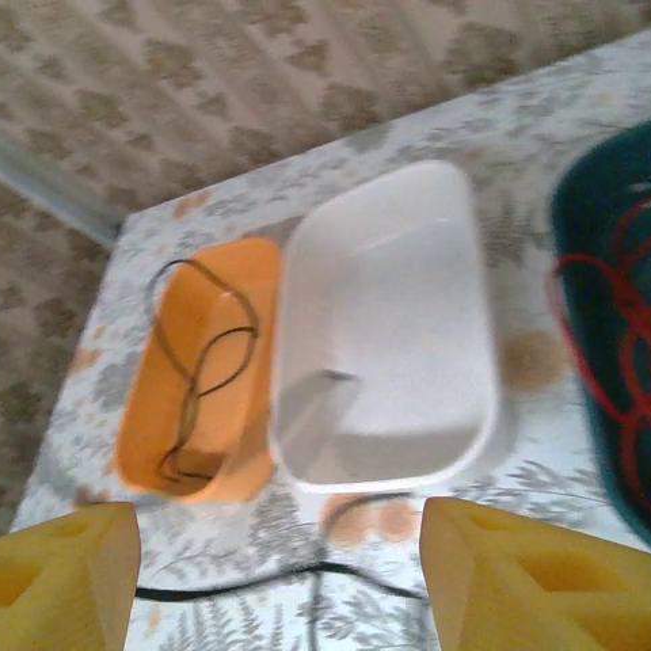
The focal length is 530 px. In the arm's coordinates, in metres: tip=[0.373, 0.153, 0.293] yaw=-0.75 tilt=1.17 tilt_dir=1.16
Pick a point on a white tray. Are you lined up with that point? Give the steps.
White tray: at (385, 341)
Going straight down, the gripper lands at: (613, 630)
Error right in the image ~ -0.094 m
Error up in the image ~ 0.213 m
Image right, in the arm's axes = (cos(yaw), sin(yaw)) = (cos(-0.75), sin(-0.75)) = (0.732, -0.682)
Image up, in the arm's axes = (-sin(yaw), cos(yaw)) = (0.682, 0.732)
Move = error right * image right + error up * image up = -0.094 * (0.732, -0.682) + 0.213 * (0.682, 0.732) = (0.076, 0.220) m
New position = tip + move = (0.373, 0.153) + (0.076, 0.220) = (0.449, 0.373) m
Length of the move = sqrt(0.076**2 + 0.220**2) = 0.233 m
Lined up (within 0.02 m)? 0.233 >= 0.02, so no
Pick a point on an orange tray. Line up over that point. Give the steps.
Orange tray: at (141, 408)
Going straight down, the gripper lands at: (613, 630)
Error right in the image ~ -0.336 m
Error up in the image ~ 0.209 m
Image right, in the arm's axes = (cos(yaw), sin(yaw)) = (cos(-0.75), sin(-0.75)) = (0.732, -0.682)
Image up, in the arm's axes = (-sin(yaw), cos(yaw)) = (0.682, 0.732)
Move = error right * image right + error up * image up = -0.336 * (0.732, -0.682) + 0.209 * (0.682, 0.732) = (-0.103, 0.382) m
New position = tip + move = (0.373, 0.153) + (-0.103, 0.382) = (0.270, 0.535) m
Length of the move = sqrt((-0.103)**2 + 0.382**2) = 0.396 m
Lined up before the move (within 0.02 m)? 0.396 >= 0.02, so no
